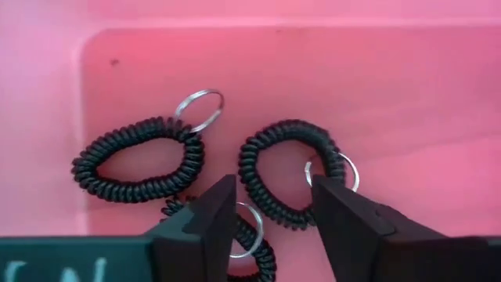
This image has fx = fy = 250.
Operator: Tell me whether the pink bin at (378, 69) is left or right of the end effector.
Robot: Right
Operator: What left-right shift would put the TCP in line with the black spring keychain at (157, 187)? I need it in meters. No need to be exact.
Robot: Left by 0.05 meters
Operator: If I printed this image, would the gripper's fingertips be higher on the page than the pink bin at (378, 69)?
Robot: No
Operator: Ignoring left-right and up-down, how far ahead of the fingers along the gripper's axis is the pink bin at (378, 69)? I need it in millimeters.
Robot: Roughly 36 millimeters
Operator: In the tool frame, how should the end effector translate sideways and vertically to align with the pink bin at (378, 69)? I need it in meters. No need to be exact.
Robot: Right by 0.05 meters / up by 0.05 meters
